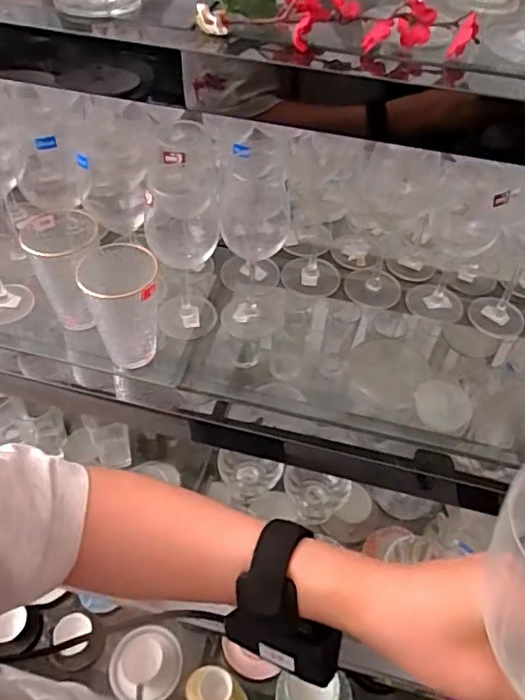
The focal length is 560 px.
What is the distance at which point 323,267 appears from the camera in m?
0.767

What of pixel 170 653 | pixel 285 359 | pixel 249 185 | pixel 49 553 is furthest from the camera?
pixel 170 653

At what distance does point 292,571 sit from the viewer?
32.7 centimetres

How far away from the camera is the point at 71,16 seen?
1.425 feet

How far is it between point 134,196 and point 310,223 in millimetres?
249

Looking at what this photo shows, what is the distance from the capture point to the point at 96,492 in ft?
1.192

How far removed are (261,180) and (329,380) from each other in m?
0.446

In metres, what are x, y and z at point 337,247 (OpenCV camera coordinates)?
(0.107, -0.147, 0.791)

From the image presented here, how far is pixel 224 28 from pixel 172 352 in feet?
1.229

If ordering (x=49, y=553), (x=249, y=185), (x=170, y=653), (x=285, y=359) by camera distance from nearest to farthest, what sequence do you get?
(x=49, y=553) → (x=249, y=185) → (x=285, y=359) → (x=170, y=653)

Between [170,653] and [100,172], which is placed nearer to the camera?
[100,172]

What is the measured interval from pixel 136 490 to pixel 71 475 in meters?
0.043

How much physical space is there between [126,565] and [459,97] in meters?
0.592

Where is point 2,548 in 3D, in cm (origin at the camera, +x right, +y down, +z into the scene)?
(-14.0, 10.6, 31.5)

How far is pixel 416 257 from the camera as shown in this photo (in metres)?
0.779

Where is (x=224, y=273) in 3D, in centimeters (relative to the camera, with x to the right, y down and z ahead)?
(-5.1, -10.4, 75.2)

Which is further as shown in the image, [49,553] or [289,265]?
[289,265]

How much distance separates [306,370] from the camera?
3.498ft

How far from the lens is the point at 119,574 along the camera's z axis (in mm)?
352

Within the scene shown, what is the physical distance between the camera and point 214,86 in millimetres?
643

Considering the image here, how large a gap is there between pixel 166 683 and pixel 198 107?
1072mm

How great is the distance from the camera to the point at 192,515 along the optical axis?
35.5cm

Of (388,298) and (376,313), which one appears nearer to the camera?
(388,298)
